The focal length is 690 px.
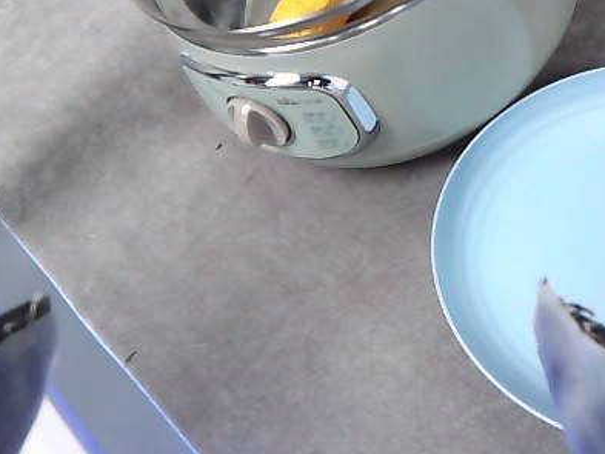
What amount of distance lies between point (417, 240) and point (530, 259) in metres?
0.065

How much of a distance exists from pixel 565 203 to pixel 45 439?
13.93 inches

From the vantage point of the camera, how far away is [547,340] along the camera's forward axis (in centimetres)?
13.0

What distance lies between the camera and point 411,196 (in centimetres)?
42.1

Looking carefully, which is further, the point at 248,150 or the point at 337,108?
the point at 248,150

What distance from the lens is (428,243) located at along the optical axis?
404 mm

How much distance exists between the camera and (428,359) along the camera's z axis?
0.376 metres

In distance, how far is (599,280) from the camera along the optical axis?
0.352 metres

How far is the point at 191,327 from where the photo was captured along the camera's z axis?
446mm

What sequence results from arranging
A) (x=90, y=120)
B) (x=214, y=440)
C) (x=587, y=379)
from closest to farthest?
(x=587, y=379) → (x=214, y=440) → (x=90, y=120)

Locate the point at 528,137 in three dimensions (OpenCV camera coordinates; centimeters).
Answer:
(12.9, -5.1, 39.3)

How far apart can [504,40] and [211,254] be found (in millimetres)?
229

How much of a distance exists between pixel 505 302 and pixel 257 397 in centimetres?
15.0

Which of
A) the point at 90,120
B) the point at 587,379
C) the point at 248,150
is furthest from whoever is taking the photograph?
the point at 90,120

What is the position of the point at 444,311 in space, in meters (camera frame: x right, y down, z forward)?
(0.073, 0.043, 0.361)

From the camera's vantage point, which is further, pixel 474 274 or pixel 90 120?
pixel 90 120

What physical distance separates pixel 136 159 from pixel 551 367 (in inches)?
17.52

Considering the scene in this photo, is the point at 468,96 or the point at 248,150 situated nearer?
the point at 468,96

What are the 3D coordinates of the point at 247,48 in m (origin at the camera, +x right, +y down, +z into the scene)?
(-0.028, -0.089, 0.340)

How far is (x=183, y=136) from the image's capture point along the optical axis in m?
0.521

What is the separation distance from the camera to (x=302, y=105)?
0.353 meters

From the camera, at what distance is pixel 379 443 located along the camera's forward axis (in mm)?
369

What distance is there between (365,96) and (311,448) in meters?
0.190
